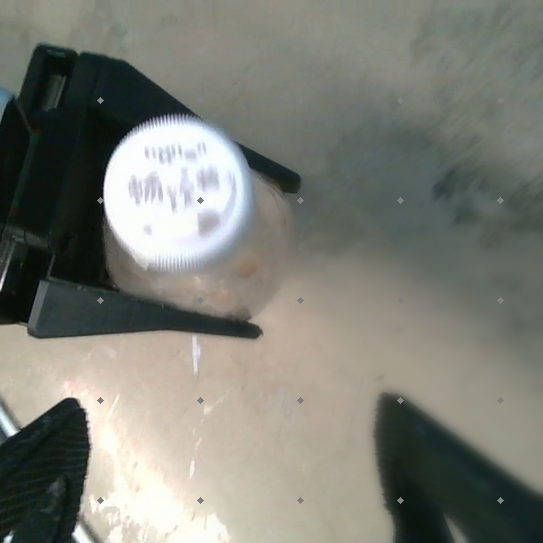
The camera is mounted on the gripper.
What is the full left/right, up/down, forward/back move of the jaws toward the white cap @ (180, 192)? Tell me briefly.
Looks like 1.0 cm left, 4.8 cm up and 1.0 cm forward.

